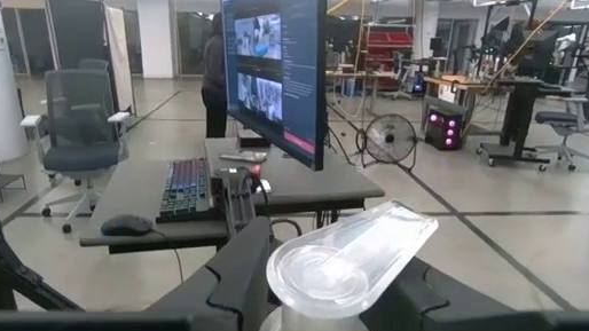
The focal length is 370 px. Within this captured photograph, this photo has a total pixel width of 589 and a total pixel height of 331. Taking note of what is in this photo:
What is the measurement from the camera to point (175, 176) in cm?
132.0

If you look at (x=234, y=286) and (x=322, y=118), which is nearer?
(x=234, y=286)

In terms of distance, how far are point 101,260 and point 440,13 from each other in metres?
5.702

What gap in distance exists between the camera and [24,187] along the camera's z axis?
376.2 cm

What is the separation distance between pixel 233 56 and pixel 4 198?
11.352ft

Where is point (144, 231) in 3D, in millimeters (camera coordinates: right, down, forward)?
(-399, 177, 960)

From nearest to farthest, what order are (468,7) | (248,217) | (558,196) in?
(248,217), (558,196), (468,7)

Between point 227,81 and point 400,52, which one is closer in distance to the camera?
point 227,81

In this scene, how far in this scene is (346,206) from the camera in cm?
107.1

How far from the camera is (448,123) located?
5.339 m

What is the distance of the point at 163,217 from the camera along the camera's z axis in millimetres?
1032

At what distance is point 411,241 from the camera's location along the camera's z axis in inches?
3.28

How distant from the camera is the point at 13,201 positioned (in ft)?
11.115

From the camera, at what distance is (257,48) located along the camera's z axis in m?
1.077

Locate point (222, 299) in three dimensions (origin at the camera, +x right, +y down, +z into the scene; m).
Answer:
(-0.012, 0.022, 0.060)

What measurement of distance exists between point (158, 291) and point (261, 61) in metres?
1.793

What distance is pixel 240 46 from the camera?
1.225 metres

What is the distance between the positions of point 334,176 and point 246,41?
505 millimetres

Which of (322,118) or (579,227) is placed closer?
(322,118)

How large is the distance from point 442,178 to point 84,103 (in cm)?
389.2

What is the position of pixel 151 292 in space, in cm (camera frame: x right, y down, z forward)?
(-89.3, 79.5, 224.8)

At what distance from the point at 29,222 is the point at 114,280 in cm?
137.7

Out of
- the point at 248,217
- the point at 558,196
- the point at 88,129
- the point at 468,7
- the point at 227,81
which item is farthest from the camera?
the point at 468,7
